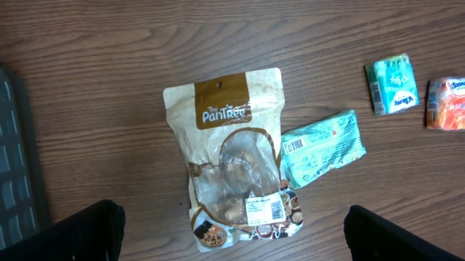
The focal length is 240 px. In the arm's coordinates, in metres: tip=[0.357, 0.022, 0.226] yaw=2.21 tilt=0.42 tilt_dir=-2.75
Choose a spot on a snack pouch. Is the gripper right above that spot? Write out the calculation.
Snack pouch: at (223, 109)
Going straight down, the gripper lands at: (214, 150)
Error right in the picture ≈ 0.011 m
Error up in the picture ≈ 0.049 m
Picture right, in the arm's axes = (cos(yaw), sin(yaw)) = (cos(2.21), sin(2.21)) = (-0.597, 0.803)
Picture up, in the arm's axes = (-sin(yaw), cos(yaw)) = (-0.803, -0.597)
Move = error right × picture right + error up × picture up = 0.011 × (-0.597, 0.803) + 0.049 × (-0.803, -0.597) = (-0.046, -0.020) m
Goal = tip + move = (0.357, 0.022) + (-0.046, -0.020) = (0.311, 0.002) m
Length of the move = √((-0.046)² + (-0.020)²) = 0.050 m
Lined up (within 0.02 m)? 0.050 ≥ 0.02, so no
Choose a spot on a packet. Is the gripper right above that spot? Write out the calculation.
Packet: at (322, 146)
Going straight down, the gripper lands at: (214, 150)
Error right in the picture ≈ 0.146 m
Error up in the picture ≈ 0.004 m
Picture right, in the arm's axes = (cos(yaw), sin(yaw)) = (cos(2.21), sin(2.21)) = (-0.597, 0.803)
Picture up, in the arm's axes = (-sin(yaw), cos(yaw)) = (-0.803, -0.597)
Move = error right × picture right + error up × picture up = 0.146 × (-0.597, 0.803) + 0.004 × (-0.803, -0.597) = (-0.090, 0.115) m
Goal = tip + move = (0.357, 0.022) + (-0.090, 0.115) = (0.267, 0.137) m
Length of the move = √((-0.090)² + 0.115²) = 0.146 m
Lined up (within 0.02 m)? 0.146 ≥ 0.02, so no
